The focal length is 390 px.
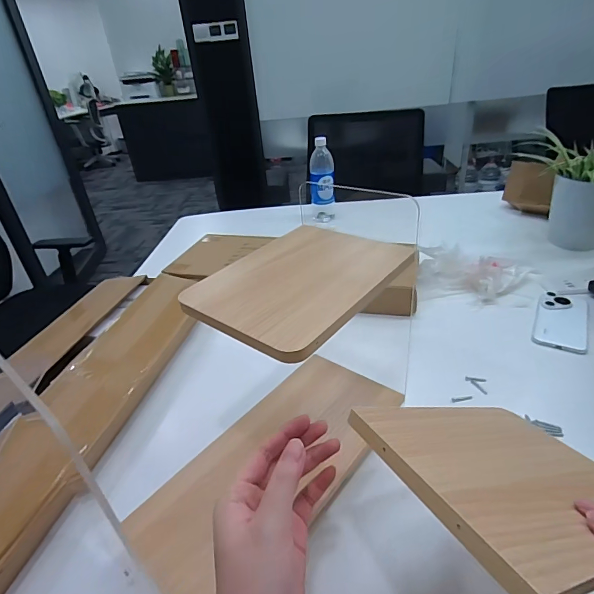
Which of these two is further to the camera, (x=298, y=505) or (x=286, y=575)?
(x=298, y=505)

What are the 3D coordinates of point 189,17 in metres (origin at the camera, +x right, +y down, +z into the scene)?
(-0.654, -1.703, 2.357)

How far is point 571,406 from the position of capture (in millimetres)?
521

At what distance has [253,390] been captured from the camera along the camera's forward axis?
0.599 metres

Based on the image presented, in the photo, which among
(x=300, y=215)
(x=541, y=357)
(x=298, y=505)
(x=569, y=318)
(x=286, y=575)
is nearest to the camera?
(x=286, y=575)

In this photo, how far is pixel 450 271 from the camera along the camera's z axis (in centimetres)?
81.4

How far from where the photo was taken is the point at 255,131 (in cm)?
264.3

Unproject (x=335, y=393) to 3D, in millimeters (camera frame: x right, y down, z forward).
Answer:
(53, 134, 536)

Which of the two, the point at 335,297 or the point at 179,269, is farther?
the point at 179,269

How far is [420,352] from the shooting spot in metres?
0.657

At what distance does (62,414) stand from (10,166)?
225.9 cm

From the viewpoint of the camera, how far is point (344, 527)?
15.93 inches

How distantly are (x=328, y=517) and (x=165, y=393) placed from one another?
31.6 centimetres

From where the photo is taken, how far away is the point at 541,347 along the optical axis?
0.628 meters

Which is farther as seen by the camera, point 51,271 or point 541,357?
point 51,271

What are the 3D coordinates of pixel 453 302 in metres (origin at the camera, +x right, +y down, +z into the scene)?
(0.307, 0.011, 0.756)

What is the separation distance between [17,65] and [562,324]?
9.334ft

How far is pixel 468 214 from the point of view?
1.214m

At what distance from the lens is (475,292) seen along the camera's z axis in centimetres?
76.3

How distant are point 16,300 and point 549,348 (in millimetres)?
2175

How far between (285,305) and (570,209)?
2.911ft

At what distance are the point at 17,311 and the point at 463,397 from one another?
208.8 centimetres

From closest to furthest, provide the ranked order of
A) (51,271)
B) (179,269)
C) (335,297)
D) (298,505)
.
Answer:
1. (298,505)
2. (335,297)
3. (179,269)
4. (51,271)
